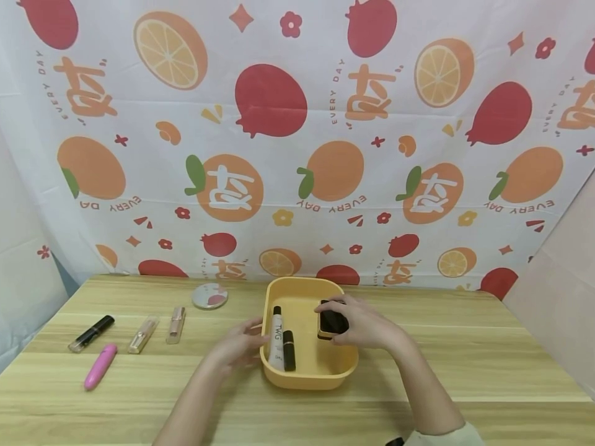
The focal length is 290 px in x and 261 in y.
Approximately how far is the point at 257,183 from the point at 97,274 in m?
0.450

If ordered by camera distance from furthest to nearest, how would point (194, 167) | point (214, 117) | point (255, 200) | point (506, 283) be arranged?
point (506, 283), point (255, 200), point (194, 167), point (214, 117)

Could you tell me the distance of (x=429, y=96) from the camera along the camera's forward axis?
1.572ft

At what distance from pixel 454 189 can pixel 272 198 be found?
381mm

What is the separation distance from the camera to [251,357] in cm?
51.3

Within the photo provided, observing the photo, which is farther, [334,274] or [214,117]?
[334,274]

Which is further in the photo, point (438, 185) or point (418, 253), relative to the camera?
point (418, 253)

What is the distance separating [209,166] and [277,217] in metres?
0.170

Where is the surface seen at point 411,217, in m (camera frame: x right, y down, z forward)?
(0.249, -0.014, 0.638)

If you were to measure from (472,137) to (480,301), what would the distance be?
1.522 ft

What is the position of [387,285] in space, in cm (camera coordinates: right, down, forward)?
(23.3, 18.0, 76.2)

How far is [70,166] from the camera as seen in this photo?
0.510m

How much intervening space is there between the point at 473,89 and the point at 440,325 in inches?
20.56

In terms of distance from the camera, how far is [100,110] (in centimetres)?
45.2

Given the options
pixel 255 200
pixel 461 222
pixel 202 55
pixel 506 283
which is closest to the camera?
pixel 202 55

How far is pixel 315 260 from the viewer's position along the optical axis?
679mm

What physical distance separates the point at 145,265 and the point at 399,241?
1.926ft

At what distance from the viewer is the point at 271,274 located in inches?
27.31

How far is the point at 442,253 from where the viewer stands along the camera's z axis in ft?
2.353

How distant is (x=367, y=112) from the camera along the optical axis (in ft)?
1.580

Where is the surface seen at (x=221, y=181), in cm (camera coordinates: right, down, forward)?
(-14.0, -8.5, 54.1)

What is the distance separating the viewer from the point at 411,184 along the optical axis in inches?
22.95
